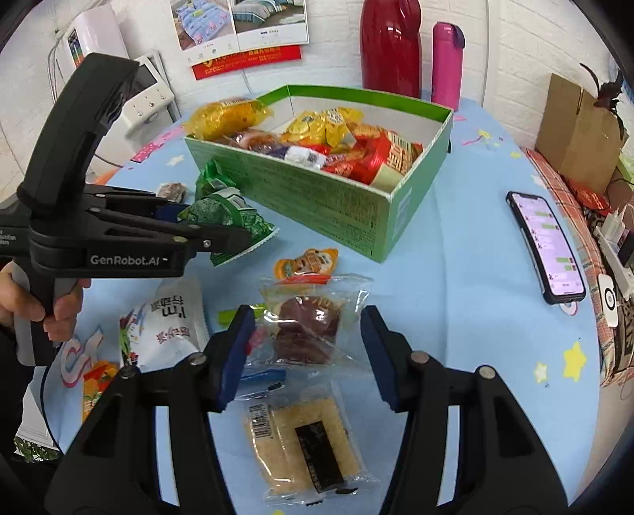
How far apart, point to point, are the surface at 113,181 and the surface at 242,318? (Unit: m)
roughly 0.570 m
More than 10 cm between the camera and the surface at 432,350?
yep
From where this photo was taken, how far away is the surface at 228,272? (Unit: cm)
roughly 20.9 cm
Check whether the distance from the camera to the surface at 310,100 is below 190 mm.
nope
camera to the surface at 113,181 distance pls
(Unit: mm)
roughly 427 mm
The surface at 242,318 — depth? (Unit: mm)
roughly 100 mm
